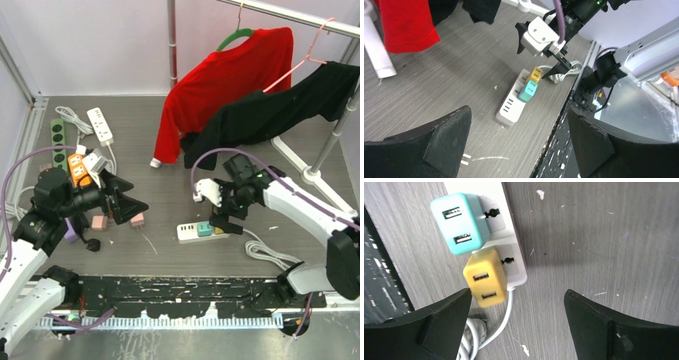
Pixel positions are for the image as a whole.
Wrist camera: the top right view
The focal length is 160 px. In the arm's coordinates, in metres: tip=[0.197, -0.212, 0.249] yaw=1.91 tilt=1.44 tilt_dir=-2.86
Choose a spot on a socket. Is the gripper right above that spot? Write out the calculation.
Socket: pixel (511, 108)
Going straight down, the gripper lands at: (475, 153)
Gap right in the picture ~ 0.065 m
Gap up in the picture ~ 0.101 m
Picture right, in the arm's axes = (cos(yaw), sin(yaw)) = (cos(1.91), sin(1.91)) = (-0.333, 0.943)
Picture up, in the arm's axes = (-sin(yaw), cos(yaw)) = (-0.943, -0.333)
Move = gap right * picture right + gap up * picture up = 0.065 * (-0.333, 0.943) + 0.101 * (-0.943, -0.333) = (-0.117, 0.028) m
Goal = tip + move = (0.197, -0.212) + (-0.117, 0.028) = (0.080, -0.184) m
Distance to move = sqrt((-0.117)**2 + 0.028**2) = 0.120 m
Lined up (within 0.02 m)? 0.120 >= 0.02, so no
